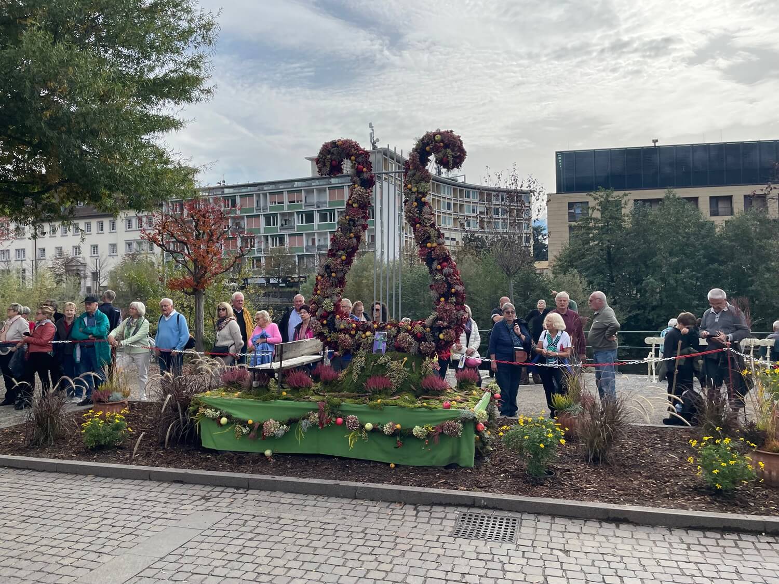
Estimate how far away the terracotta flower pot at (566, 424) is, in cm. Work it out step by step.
Edge pixels: (567, 411), (567, 438)
Actual size ≈ 33.9 cm
Size in pixels = 438 - 411 = 27 px
Focal length ≈ 620 px
Distance = focal length × actual size / size in pixels = 620 × 33.9 / 27 = 778.4 cm
